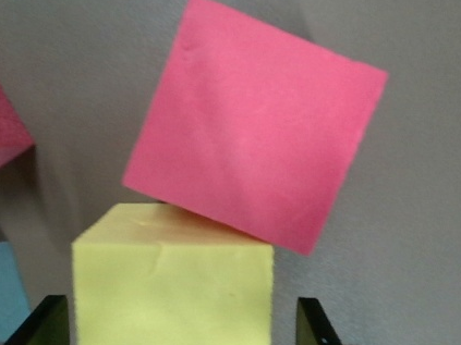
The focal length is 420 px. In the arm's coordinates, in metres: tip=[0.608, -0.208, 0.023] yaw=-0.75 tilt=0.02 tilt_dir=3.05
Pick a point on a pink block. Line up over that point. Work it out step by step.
Pink block: pixel (259, 115)
Where the gripper would land: (181, 324)
Offset right in the picture: about 0.028 m
Offset up in the picture: about 0.080 m
Picture right, in the arm's axes = (cos(yaw), sin(yaw)) = (cos(-0.75), sin(-0.75)) = (0.732, -0.682)
Picture up, in the arm's axes = (-sin(yaw), cos(yaw)) = (0.682, 0.732)
Move = offset right * picture right + offset up * picture up = 0.028 * (0.732, -0.682) + 0.080 * (0.682, 0.732) = (0.075, 0.039) m
New position = tip + move = (0.608, -0.208) + (0.075, 0.039) = (0.683, -0.169) m
Length of the move = sqrt(0.075^2 + 0.039^2) = 0.085 m
Lined up before the move (within 0.02 m)? 0.085 >= 0.02, so no
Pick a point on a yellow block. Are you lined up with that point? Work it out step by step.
Yellow block: pixel (174, 285)
Where the gripper would land: (181, 324)
Offset right in the picture: about 0.001 m
Offset up in the picture: about 0.028 m
Picture right, in the arm's axes = (cos(yaw), sin(yaw)) = (cos(-0.75), sin(-0.75)) = (0.732, -0.682)
Picture up, in the arm's axes = (-sin(yaw), cos(yaw)) = (0.682, 0.732)
Move = offset right * picture right + offset up * picture up = 0.001 * (0.732, -0.682) + 0.028 * (0.682, 0.732) = (0.020, 0.020) m
New position = tip + move = (0.608, -0.208) + (0.020, 0.020) = (0.628, -0.188) m
Length of the move = sqrt(0.020^2 + 0.020^2) = 0.028 m
Lined up (within 0.02 m)? 0.028 >= 0.02, so no
